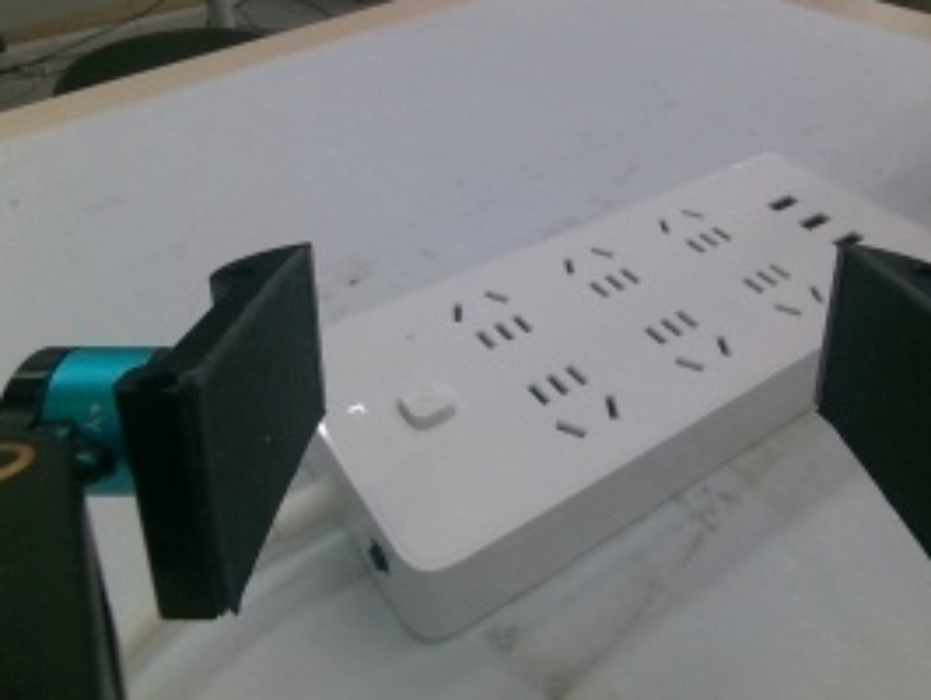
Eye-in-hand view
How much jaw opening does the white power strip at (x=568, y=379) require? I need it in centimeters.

8.8 cm

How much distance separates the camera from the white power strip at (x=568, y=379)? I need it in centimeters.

20.5 cm

